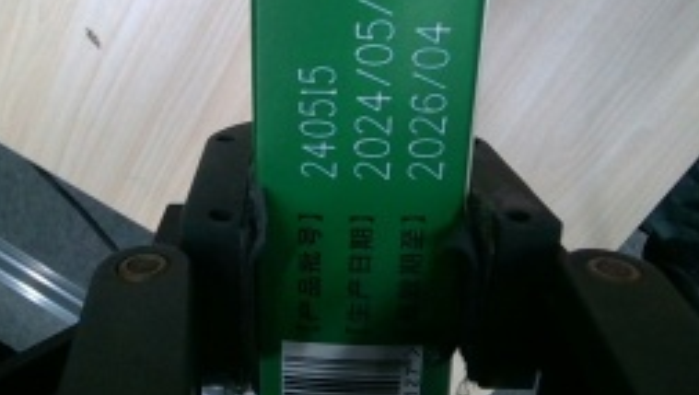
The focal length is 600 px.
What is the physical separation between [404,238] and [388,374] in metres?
0.021

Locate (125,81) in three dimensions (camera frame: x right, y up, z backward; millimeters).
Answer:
(-158, 81, -404)

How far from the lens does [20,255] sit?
1.254 m

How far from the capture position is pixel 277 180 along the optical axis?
0.082 meters

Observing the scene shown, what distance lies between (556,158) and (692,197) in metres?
0.118

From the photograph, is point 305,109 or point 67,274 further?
point 67,274

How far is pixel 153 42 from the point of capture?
1.283 ft

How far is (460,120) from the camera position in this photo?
0.081 meters

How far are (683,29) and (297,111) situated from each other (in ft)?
1.196

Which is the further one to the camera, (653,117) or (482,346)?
(653,117)

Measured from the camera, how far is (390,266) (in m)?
0.087

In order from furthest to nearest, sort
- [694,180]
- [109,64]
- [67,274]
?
[67,274] → [694,180] → [109,64]

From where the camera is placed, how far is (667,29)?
36.8cm

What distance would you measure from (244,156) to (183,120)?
1.099 feet

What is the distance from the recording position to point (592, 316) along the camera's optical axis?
0.225ft

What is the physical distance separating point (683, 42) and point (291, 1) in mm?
368

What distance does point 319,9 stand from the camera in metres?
0.074

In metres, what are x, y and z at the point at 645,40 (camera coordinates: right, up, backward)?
(0.177, 0.095, -0.371)

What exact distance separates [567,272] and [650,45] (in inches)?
13.70

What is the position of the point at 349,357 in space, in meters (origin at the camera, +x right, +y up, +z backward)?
(0.000, -0.023, -0.090)

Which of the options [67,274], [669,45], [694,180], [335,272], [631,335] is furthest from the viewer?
[67,274]

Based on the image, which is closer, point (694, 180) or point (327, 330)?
point (327, 330)

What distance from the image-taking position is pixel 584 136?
396mm
